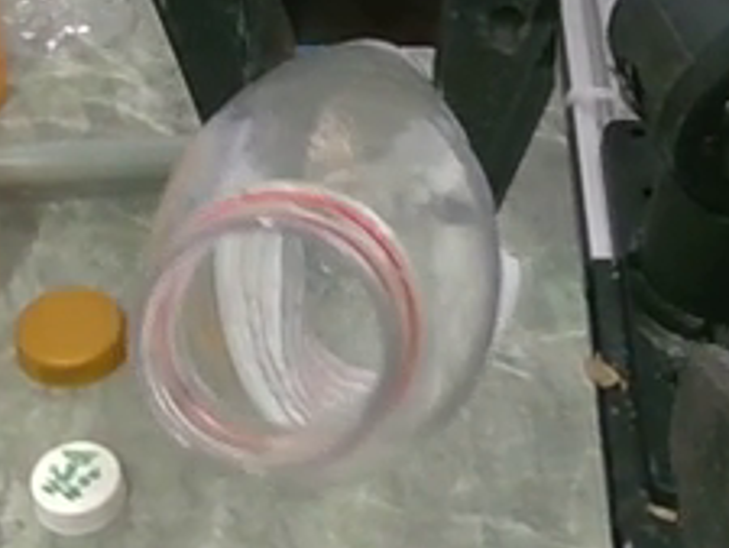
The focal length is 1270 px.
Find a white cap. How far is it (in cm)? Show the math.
Location: (79, 484)
Opposite edges: (30, 488), (124, 488)
Apparent size = 124 - 30 = 94 px
Actual size: about 3.0 cm
Depth = focal length * actual size / apparent size = 1270 * 3.0 / 94 = 40.5 cm
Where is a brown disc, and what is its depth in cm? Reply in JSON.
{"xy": [72, 342], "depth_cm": 45.7}
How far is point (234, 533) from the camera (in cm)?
41.2
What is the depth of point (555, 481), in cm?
43.2
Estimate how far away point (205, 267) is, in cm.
14.8
